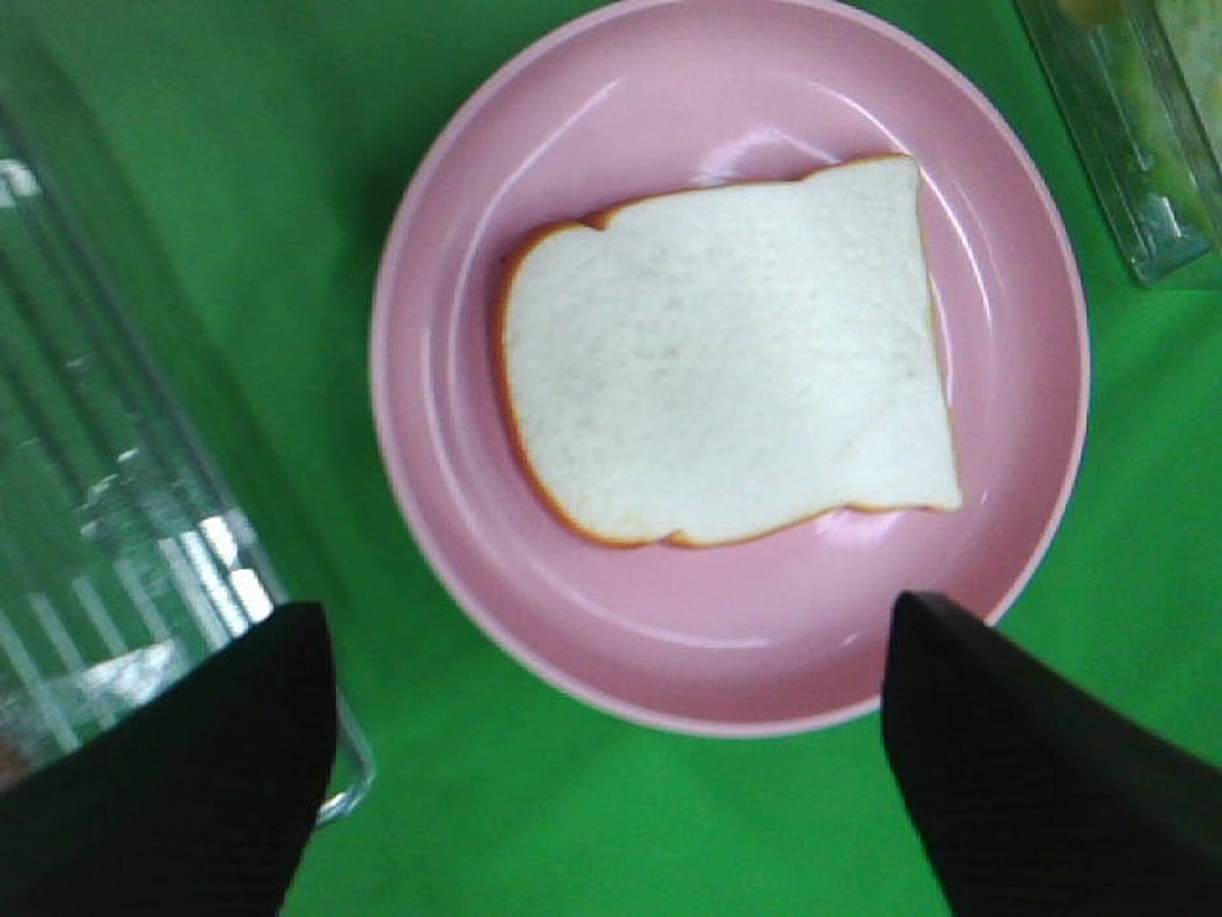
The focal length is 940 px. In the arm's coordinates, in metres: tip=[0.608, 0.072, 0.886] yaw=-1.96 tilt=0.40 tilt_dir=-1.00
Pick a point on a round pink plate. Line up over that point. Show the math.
Round pink plate: at (757, 639)
Going straight down, the gripper lands at: (474, 513)
Offset right in the image ≈ 0.086 m
Offset up in the image ≈ -0.040 m
Image right, in the arm's axes = (cos(yaw), sin(yaw)) = (cos(-1.96), sin(-1.96)) = (-0.379, -0.925)
Image up, in the arm's axes = (-sin(yaw), cos(yaw)) = (0.925, -0.379)
Move = offset right × image right + offset up × image up = 0.086 × (-0.379, -0.925) + (-0.040) × (0.925, -0.379) = (-0.070, -0.064) m
Goal = tip + move = (0.608, 0.072) + (-0.070, -0.064) = (0.538, 0.008) m
Distance to move = √((-0.070)² + (-0.064)²) = 0.095 m
Lined up already (within 0.02 m)? 0.095 ≥ 0.02, so no
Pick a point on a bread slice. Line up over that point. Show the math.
Bread slice: at (718, 354)
Going straight down, the gripper lands at: (474, 513)
Offset right in the image ≈ 0.066 m
Offset up in the image ≈ 0.044 m
Image right, in the arm's axes = (cos(yaw), sin(yaw)) = (cos(-1.96), sin(-1.96)) = (-0.379, -0.925)
Image up, in the arm's axes = (-sin(yaw), cos(yaw)) = (0.925, -0.379)
Move = offset right × image right + offset up × image up = 0.066 × (-0.379, -0.925) + 0.044 × (0.925, -0.379) = (0.016, -0.078) m
Goal = tip + move = (0.608, 0.072) + (0.016, -0.078) = (0.624, -0.006) m
Distance to move = √(0.016² + (-0.078)²) = 0.080 m
Lined up already (within 0.02 m)? 0.080 ≥ 0.02, so no
